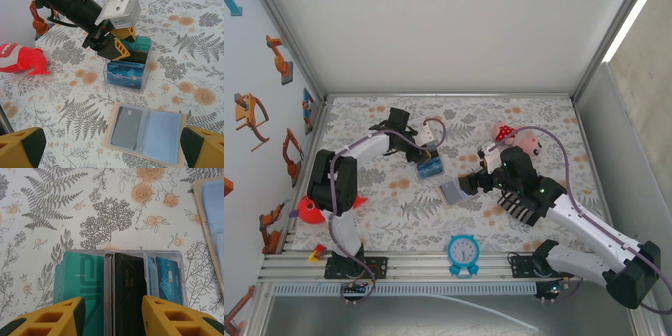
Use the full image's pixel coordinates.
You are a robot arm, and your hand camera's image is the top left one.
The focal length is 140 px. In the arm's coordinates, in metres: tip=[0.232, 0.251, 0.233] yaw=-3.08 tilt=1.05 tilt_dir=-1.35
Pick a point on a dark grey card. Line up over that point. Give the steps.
Dark grey card: pixel (126, 127)
Going straight down, the gripper lands at: (143, 158)
Error right in the picture ≈ -0.028 m
Error up in the picture ≈ 0.061 m
Picture right, in the arm's axes = (cos(yaw), sin(yaw)) = (cos(-3.08), sin(-3.08)) = (-0.998, -0.062)
Picture up, in the arm's axes = (-sin(yaw), cos(yaw)) = (0.062, -0.998)
Move = error right × picture right + error up × picture up = -0.028 × (-0.998, -0.062) + 0.061 × (0.062, -0.998) = (0.032, -0.059) m
Goal = tip + move = (0.232, 0.251) + (0.032, -0.059) = (0.264, 0.192) m
Length of the move = √(0.032² + (-0.059)²) = 0.067 m
Lined up to begin with (within 0.02 m)? 0.067 ≥ 0.02, so no
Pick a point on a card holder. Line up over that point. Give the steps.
Card holder: pixel (164, 131)
Going straight down, the gripper lands at: (143, 158)
Error right in the picture ≈ 0.049 m
Error up in the picture ≈ 0.046 m
Picture right, in the arm's axes = (cos(yaw), sin(yaw)) = (cos(-3.08), sin(-3.08)) = (-0.998, -0.062)
Picture up, in the arm's axes = (-sin(yaw), cos(yaw)) = (0.062, -0.998)
Move = error right × picture right + error up × picture up = 0.049 × (-0.998, -0.062) + 0.046 × (0.062, -0.998) = (-0.046, -0.049) m
Goal = tip + move = (0.232, 0.251) + (-0.046, -0.049) = (0.186, 0.202) m
Length of the move = √((-0.046)² + (-0.049)²) = 0.067 m
Lined up to begin with (within 0.02 m)? 0.067 ≥ 0.02, so no
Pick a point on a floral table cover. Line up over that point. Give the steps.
Floral table cover: pixel (196, 63)
Going straight down, the gripper lands at: (143, 158)
Error right in the picture ≈ 0.156 m
Error up in the picture ≈ 0.204 m
Picture right, in the arm's axes = (cos(yaw), sin(yaw)) = (cos(-3.08), sin(-3.08)) = (-0.998, -0.062)
Picture up, in the arm's axes = (-sin(yaw), cos(yaw)) = (0.062, -0.998)
Move = error right × picture right + error up × picture up = 0.156 × (-0.998, -0.062) + 0.204 × (0.062, -0.998) = (-0.143, -0.213) m
Goal = tip + move = (0.232, 0.251) + (-0.143, -0.213) = (0.089, 0.038) m
Length of the move = √((-0.143)² + (-0.213)²) = 0.257 m
Lined up to begin with (within 0.02 m)? 0.257 ≥ 0.02, so no
